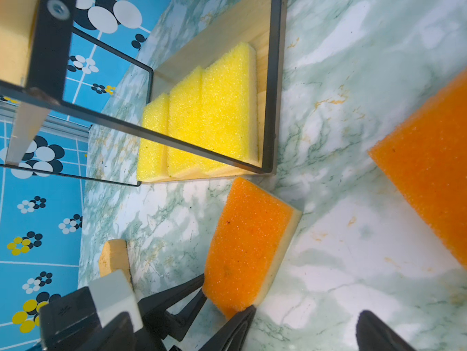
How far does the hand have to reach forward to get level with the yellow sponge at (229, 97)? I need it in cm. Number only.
18.4

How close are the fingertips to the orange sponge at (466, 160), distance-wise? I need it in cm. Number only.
13.1

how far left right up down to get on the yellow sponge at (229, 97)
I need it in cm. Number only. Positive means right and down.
-1.2, -6.4

